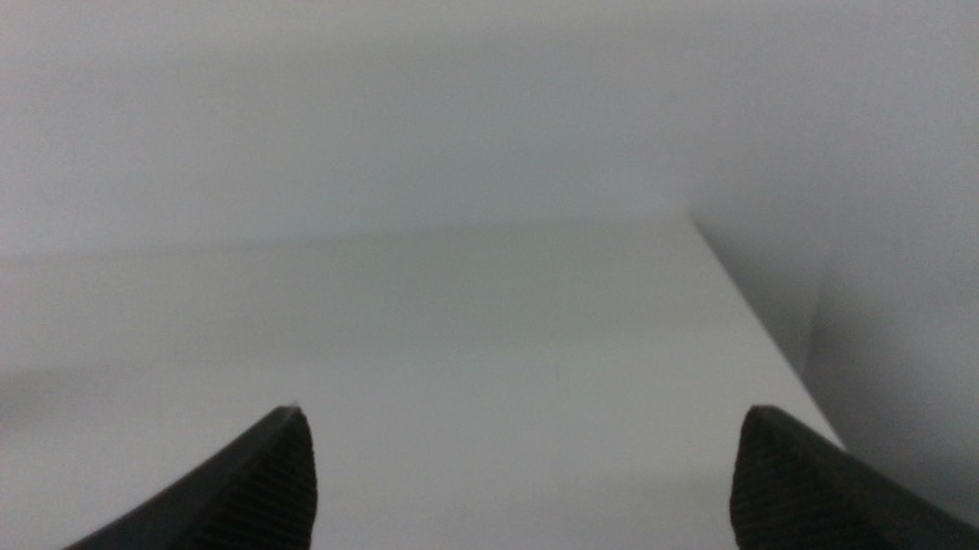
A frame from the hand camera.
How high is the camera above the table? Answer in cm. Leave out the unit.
27.6
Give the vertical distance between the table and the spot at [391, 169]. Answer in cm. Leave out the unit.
7.2
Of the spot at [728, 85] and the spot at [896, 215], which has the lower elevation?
spot at [896, 215]
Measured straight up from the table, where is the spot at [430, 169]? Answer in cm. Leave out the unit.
6.9
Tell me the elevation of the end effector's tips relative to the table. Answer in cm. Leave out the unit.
19.1
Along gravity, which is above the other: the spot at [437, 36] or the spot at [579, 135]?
spot at [437, 36]
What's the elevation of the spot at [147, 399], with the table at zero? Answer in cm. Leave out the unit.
0.0
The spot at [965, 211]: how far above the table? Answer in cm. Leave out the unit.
4.8
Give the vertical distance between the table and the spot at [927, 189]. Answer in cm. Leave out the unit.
5.1
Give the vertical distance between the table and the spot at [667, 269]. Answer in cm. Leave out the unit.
0.0
